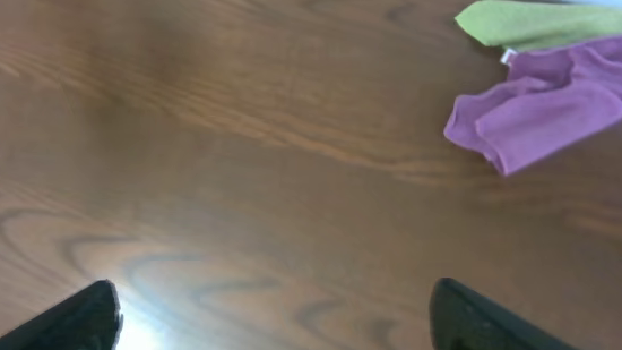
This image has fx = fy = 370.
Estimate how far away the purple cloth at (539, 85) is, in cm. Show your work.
Actual span ≈ 13.5 cm
Edge pixels: (524, 53), (567, 144)
Span in the image = √((567 − 524)² + (144 − 53)²) = 101 px
Distance from the camera = focal length × actual span / span in the image = 370 × 13.5 / 101 = 49.5 cm
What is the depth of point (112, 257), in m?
0.49
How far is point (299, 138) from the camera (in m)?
0.52
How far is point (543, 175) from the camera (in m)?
0.49
